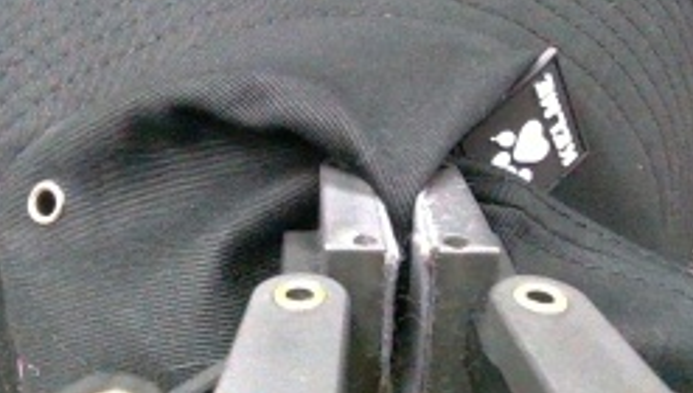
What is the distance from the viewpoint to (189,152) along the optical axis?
0.100 metres

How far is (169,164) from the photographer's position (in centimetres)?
10.0

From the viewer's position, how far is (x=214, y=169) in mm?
99

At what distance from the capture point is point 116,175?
9.9cm

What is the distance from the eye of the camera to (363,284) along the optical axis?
8.2cm

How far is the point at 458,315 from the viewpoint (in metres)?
0.084

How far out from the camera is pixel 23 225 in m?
0.100

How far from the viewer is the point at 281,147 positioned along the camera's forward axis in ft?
0.326

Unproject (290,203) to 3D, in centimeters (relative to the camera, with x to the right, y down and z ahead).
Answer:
(-0.9, 0.1, 9.6)

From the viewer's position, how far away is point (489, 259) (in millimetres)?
81
